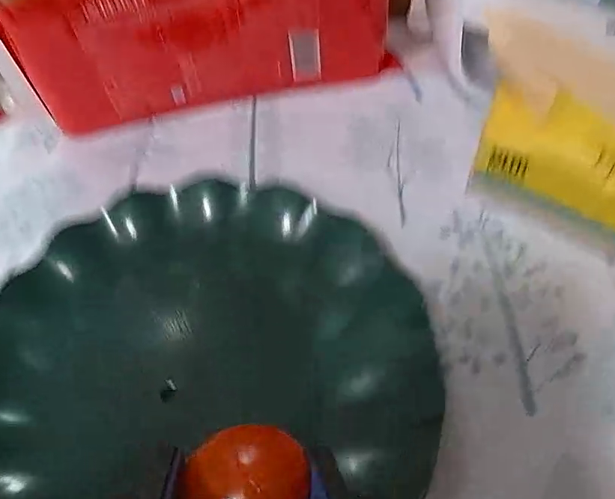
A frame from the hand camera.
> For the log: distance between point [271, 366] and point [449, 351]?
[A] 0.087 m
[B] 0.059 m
[A]
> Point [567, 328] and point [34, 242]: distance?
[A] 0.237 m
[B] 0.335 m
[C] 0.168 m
[B]
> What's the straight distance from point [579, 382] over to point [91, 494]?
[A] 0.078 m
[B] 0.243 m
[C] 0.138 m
[B]
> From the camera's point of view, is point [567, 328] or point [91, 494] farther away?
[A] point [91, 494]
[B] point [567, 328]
[B]
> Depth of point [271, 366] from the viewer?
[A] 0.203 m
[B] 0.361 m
[A]
